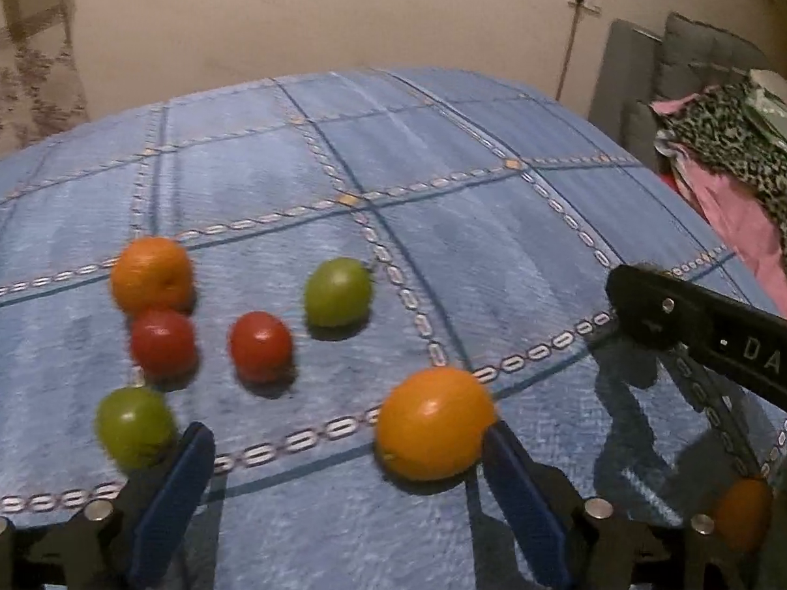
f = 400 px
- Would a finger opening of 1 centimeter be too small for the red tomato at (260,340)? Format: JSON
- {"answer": true}
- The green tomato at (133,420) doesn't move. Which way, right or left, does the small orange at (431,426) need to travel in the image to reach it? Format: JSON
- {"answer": "left"}
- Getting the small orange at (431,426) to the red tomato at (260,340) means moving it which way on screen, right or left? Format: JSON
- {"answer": "left"}
